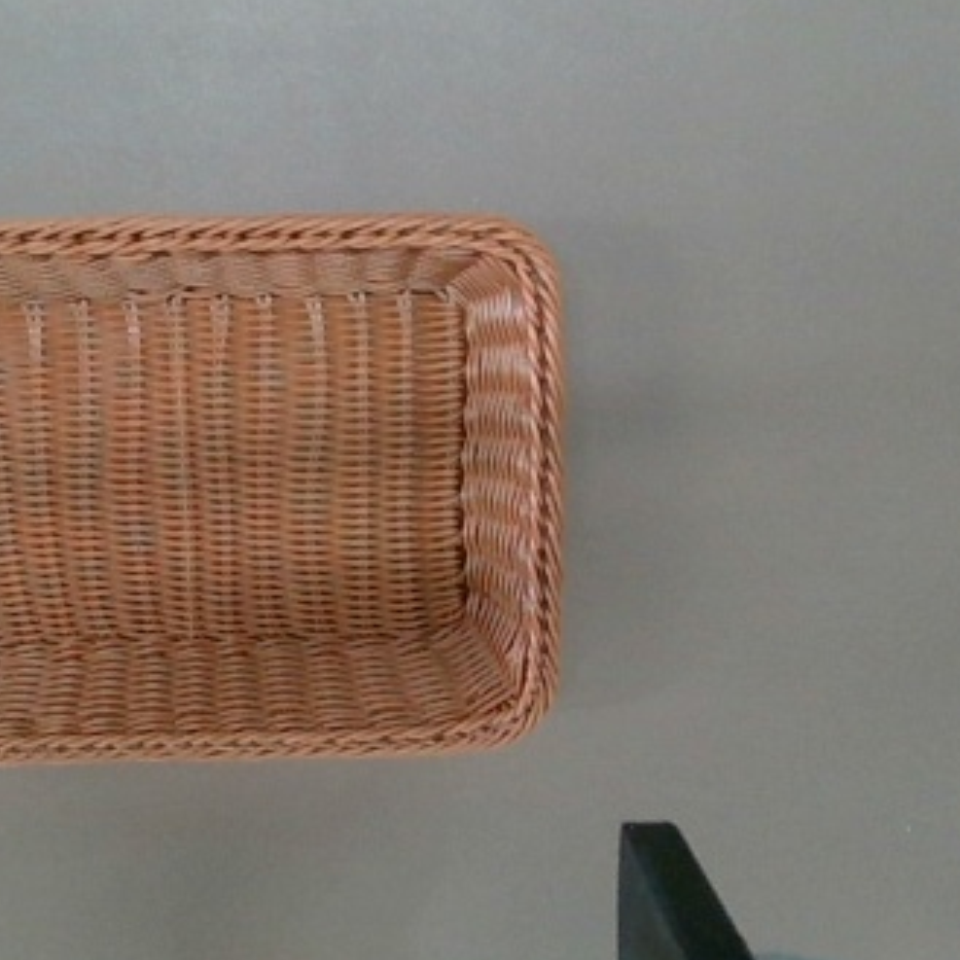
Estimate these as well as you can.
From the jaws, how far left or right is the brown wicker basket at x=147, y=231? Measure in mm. left by 79 millimeters
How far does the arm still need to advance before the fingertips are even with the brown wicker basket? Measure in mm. 323 millimeters
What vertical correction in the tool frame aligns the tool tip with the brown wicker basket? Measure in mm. up by 114 millimeters
